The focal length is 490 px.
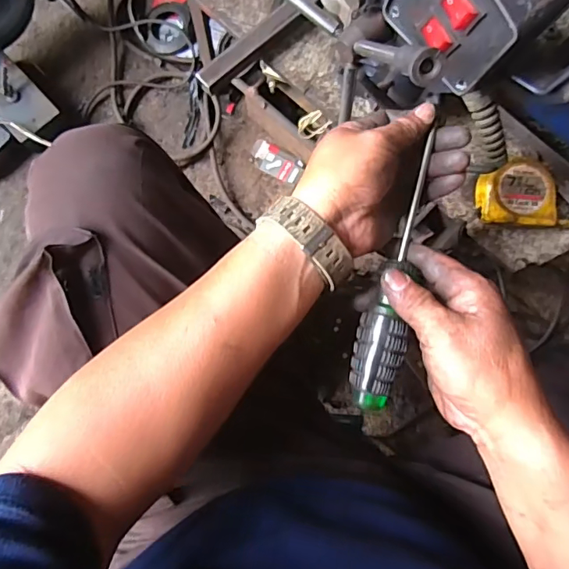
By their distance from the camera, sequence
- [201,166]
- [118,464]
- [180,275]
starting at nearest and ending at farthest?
[118,464], [180,275], [201,166]

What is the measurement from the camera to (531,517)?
315 mm

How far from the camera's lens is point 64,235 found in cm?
34.3

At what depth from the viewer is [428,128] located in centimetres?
35.6

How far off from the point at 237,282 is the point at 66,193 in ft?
0.48

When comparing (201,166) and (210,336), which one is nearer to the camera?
(210,336)

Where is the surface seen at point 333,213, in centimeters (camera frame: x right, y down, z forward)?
(3.3, -4.8, 32.2)

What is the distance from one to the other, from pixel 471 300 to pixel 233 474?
223 mm

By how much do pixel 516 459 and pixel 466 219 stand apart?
0.939ft

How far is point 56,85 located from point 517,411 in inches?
32.65

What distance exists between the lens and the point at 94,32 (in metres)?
0.83

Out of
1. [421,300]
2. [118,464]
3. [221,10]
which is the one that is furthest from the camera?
[221,10]

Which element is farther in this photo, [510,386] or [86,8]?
[86,8]

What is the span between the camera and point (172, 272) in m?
0.37

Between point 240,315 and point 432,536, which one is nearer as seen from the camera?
point 240,315

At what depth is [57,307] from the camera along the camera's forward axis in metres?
0.35

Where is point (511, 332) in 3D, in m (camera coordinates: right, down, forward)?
(0.140, 0.028, 0.308)

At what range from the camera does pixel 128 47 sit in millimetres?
819

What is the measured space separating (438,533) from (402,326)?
0.16m

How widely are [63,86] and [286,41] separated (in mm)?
466

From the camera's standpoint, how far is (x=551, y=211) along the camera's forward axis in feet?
1.64

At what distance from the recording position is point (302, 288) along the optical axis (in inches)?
12.86

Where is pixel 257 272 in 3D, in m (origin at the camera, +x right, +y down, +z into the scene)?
(-0.018, -0.008, 0.313)
